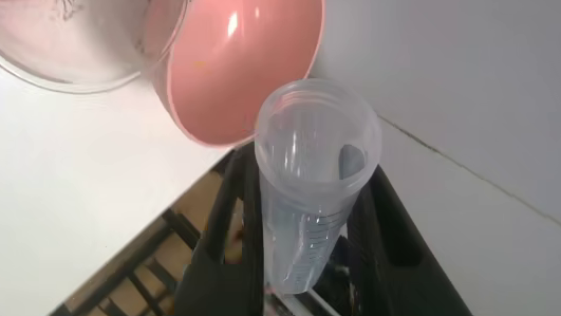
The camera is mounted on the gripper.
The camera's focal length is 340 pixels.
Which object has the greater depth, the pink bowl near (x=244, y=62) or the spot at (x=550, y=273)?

The farther one is the spot at (x=550, y=273).

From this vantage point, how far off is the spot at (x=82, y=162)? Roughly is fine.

Approximately 28 cm.

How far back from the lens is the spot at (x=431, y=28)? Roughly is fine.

Its depth is about 29 cm.

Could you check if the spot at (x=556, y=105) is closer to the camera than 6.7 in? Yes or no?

no

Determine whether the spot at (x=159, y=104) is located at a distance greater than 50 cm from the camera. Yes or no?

no

